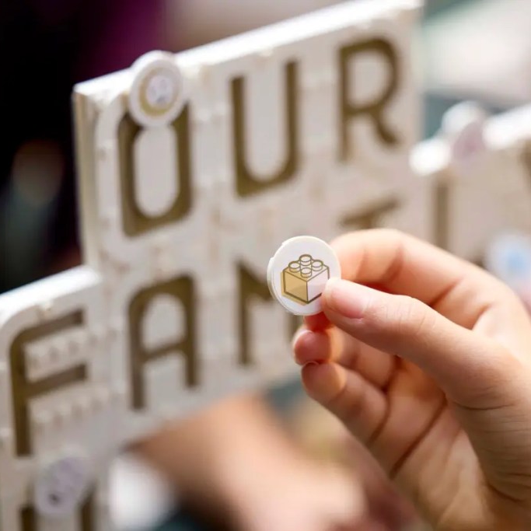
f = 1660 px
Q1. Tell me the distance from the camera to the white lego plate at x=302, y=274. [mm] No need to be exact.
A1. 338

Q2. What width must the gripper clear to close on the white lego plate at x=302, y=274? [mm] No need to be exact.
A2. 16

